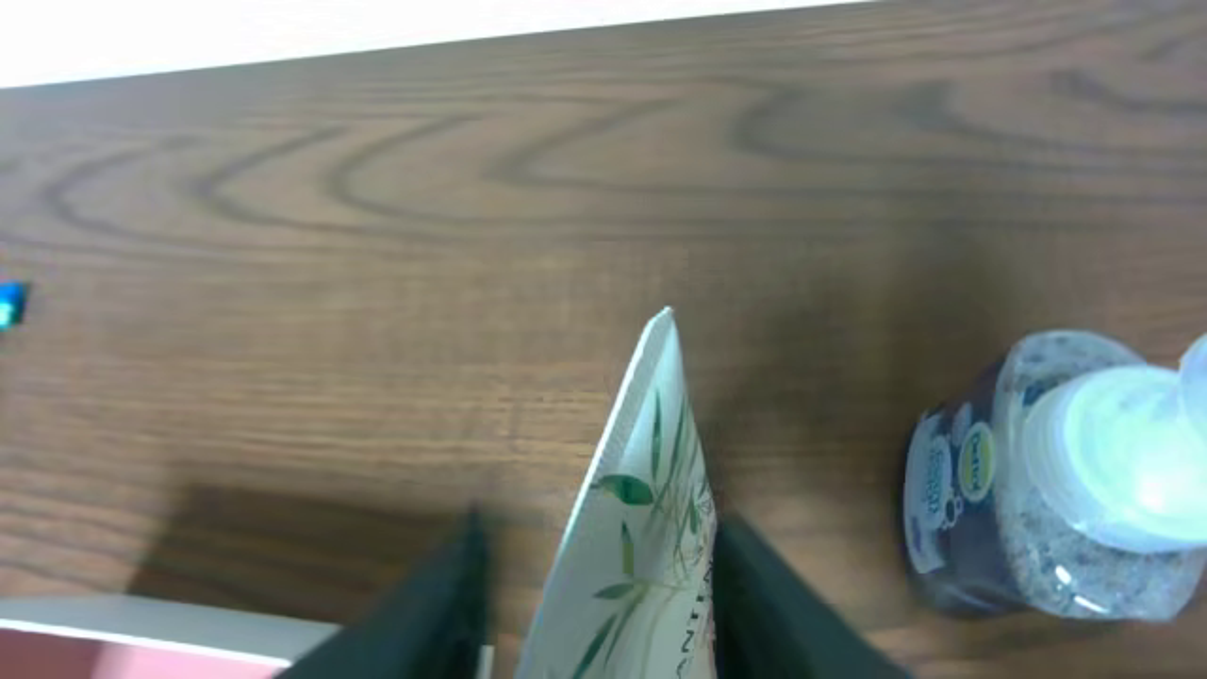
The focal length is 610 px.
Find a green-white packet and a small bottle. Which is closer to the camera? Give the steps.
Green-white packet: at (623, 625), depth ≈ 8.3 cm
Small bottle: at (1053, 498), depth ≈ 14.7 cm
Depths: 8.3 < 14.7
Answer: green-white packet
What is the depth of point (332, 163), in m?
0.370
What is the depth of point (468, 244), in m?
0.334
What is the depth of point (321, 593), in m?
0.276
